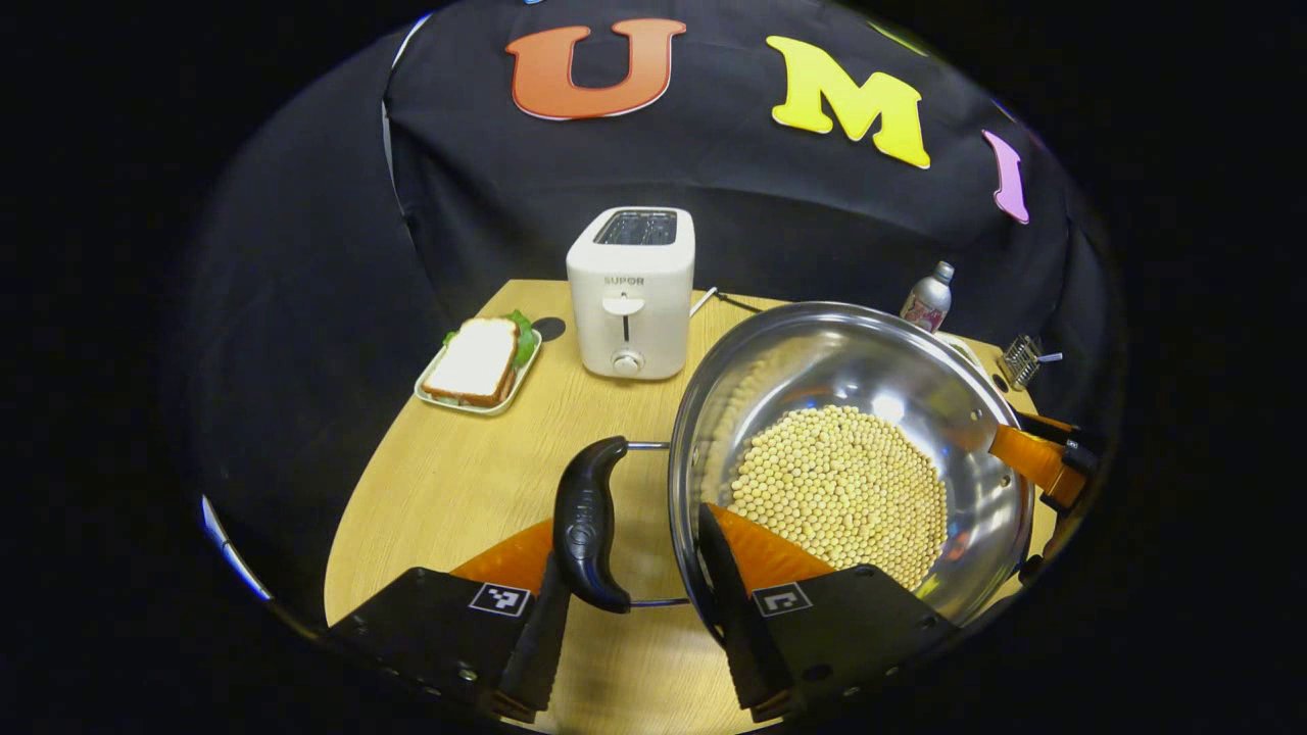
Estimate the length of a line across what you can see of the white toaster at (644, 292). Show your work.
Real span ≈ 10.9 cm
Edge pixels: (571, 290), (691, 294)
Apparent span = √((691 - 571)² + (294 - 290)²) = 120 px
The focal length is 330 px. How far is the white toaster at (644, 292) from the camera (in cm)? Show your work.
Distance = focal length · real span / apparent span = 330 · 10.9 / 120 = 30.0 cm
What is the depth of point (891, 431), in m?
0.211
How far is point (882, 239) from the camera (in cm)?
47.5
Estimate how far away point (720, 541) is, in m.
0.106
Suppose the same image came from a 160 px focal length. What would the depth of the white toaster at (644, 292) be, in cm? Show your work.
Distance = focal length · real span / apparent span = 160 · 10.9 / 120 = 14.5 cm
